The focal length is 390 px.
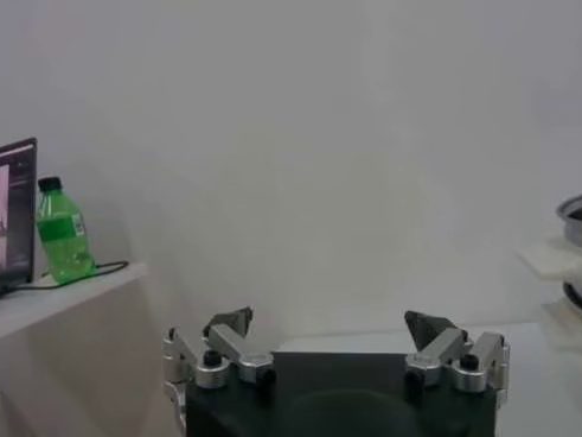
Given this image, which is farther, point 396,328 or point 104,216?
point 104,216

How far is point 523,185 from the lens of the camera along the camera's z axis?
57.0cm

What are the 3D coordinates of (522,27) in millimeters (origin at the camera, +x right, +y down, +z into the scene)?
(331, -272, 535)

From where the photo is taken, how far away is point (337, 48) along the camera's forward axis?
632 mm

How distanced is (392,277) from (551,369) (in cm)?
26.7

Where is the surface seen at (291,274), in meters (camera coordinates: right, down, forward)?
(0.001, 0.106, 0.735)

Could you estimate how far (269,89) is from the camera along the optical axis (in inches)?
26.94

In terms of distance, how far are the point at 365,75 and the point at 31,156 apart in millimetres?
598

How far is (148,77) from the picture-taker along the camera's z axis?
2.509ft

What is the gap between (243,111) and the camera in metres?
0.709

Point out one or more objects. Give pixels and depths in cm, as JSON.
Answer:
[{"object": "green bottle", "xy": [63, 233], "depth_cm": 62.0}]

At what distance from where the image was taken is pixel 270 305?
761mm

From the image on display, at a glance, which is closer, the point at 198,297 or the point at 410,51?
the point at 410,51

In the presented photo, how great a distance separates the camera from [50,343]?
1.015 metres

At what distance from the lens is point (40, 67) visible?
33.50 inches

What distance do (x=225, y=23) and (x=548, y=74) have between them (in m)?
0.526

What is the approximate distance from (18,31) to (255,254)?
694 mm
